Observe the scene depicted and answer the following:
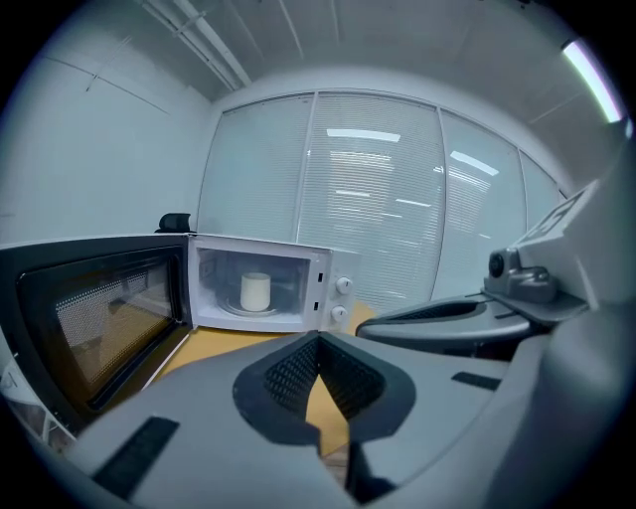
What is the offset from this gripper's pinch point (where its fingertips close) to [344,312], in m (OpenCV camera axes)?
(0.062, 0.097, 0.266)

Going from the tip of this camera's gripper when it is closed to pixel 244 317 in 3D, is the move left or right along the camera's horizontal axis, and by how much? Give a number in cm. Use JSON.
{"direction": "left", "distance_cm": 21.1}

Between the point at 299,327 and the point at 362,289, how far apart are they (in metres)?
0.798

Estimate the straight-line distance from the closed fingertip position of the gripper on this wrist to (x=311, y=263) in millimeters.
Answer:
274

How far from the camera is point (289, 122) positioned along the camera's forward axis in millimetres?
1082

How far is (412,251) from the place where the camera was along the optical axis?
1.002m

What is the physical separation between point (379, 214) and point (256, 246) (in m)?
0.954

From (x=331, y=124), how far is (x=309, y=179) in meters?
0.538

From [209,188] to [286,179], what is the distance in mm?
921

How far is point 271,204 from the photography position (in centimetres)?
118.9

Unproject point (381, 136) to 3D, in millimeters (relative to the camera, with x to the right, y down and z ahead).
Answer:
(508, -955, 964)

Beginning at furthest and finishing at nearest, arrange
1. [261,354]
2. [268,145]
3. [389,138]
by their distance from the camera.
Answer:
1. [268,145]
2. [389,138]
3. [261,354]

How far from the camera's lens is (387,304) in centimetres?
106.5

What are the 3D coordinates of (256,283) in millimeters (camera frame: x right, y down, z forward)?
(-166, 77, 389)

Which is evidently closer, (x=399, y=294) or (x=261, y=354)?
(x=261, y=354)

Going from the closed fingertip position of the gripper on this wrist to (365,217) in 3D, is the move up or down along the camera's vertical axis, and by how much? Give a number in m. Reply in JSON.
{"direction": "up", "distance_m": 0.335}

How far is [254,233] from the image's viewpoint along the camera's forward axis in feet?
4.100

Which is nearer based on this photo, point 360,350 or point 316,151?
point 360,350

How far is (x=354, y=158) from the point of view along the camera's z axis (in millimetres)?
1023

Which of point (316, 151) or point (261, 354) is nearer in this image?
point (261, 354)

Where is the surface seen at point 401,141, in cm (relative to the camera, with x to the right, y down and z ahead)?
(67.4, -91.3, 93.6)

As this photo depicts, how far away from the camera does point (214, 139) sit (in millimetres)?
1256

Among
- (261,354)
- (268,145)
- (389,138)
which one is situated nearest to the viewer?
(261,354)

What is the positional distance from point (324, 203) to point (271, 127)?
93.4cm

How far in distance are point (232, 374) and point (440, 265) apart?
4.371 feet

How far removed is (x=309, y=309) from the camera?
0.399 m

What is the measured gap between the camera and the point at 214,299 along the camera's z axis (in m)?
0.423
